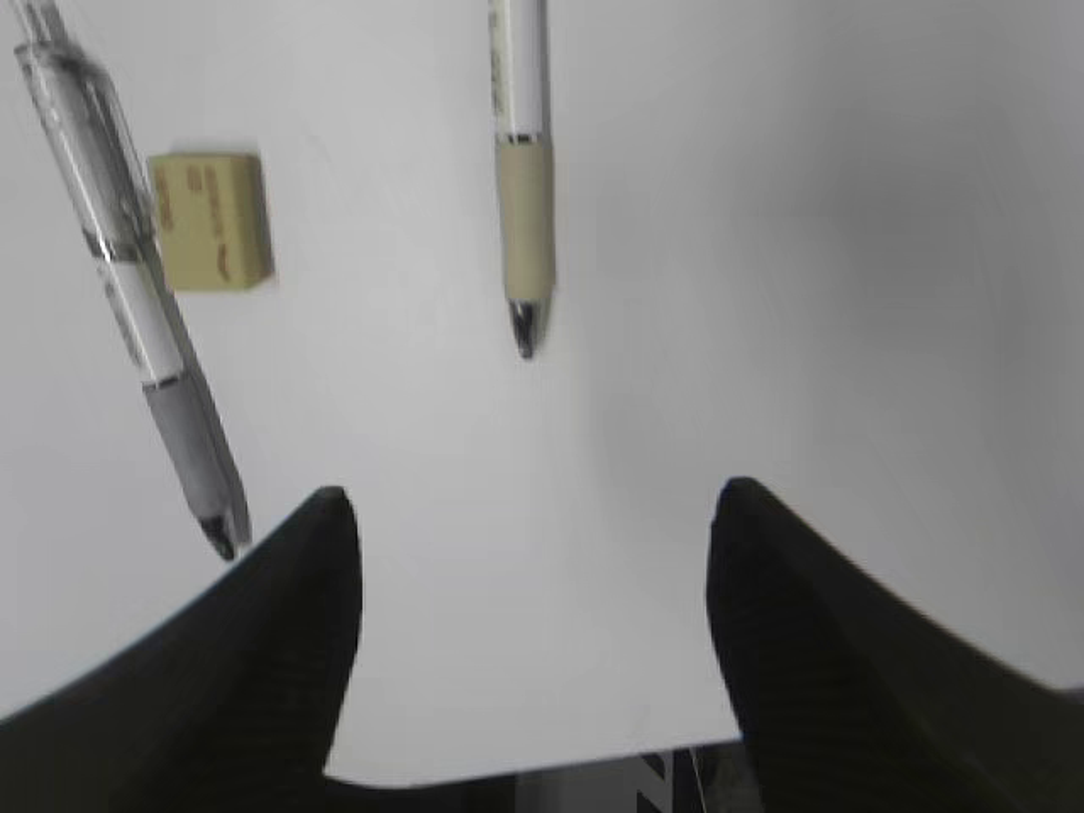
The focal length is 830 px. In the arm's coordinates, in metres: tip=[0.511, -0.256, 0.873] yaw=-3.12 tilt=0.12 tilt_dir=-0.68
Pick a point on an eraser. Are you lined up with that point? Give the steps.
Eraser: pixel (209, 199)
Where the gripper would land: (566, 344)
Offset right in the image: about -0.083 m
Offset up in the image: about 0.037 m
Image right, in the arm's axes = (cos(yaw), sin(yaw)) = (cos(-3.12), sin(-3.12)) = (-1.000, -0.022)
Image up, in the arm's axes = (-sin(yaw), cos(yaw)) = (0.022, -1.000)
Move = offset right * image right + offset up * image up = -0.083 * (-1.000, -0.022) + 0.037 * (0.022, -1.000) = (0.084, -0.035) m
Goal = tip + move = (0.511, -0.256) + (0.084, -0.035) = (0.595, -0.291) m
Length of the move = sqrt(0.084^2 + (-0.035)^2) = 0.091 m
Lined up (within 0.02 m)? 0.091 >= 0.02, so no
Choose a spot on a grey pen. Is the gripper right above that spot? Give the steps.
Grey pen: pixel (73, 94)
Where the gripper would land: (566, 344)
Offset right in the image: about -0.115 m
Offset up in the image: about 0.059 m
Image right, in the arm's axes = (cos(yaw), sin(yaw)) = (cos(-3.12), sin(-3.12)) = (-1.000, -0.022)
Image up, in the arm's axes = (-sin(yaw), cos(yaw)) = (0.022, -1.000)
Move = offset right * image right + offset up * image up = -0.115 * (-1.000, -0.022) + 0.059 * (0.022, -1.000) = (0.116, -0.056) m
Goal = tip + move = (0.511, -0.256) + (0.116, -0.056) = (0.627, -0.312) m
Length of the move = sqrt(0.116^2 + (-0.056)^2) = 0.129 m
Lined up (within 0.02 m)? 0.129 >= 0.02, so no
